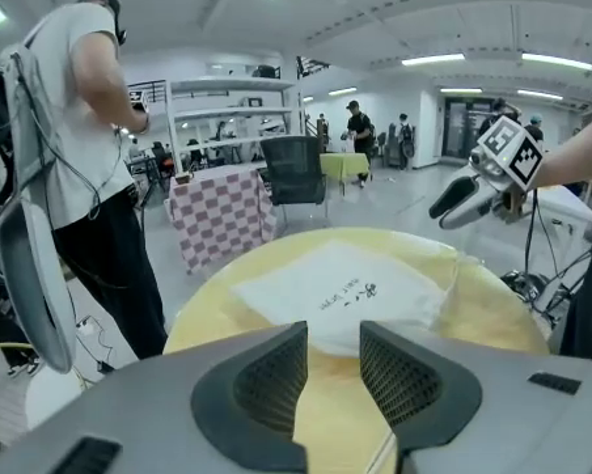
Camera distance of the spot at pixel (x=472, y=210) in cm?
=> 22.4 cm
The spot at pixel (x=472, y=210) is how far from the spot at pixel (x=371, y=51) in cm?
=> 525.7 cm
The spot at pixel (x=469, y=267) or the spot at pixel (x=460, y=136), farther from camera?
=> The spot at pixel (x=460, y=136)
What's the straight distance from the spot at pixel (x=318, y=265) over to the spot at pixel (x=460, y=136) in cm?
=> 726.5 cm
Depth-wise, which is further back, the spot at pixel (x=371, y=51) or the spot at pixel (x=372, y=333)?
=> The spot at pixel (x=371, y=51)
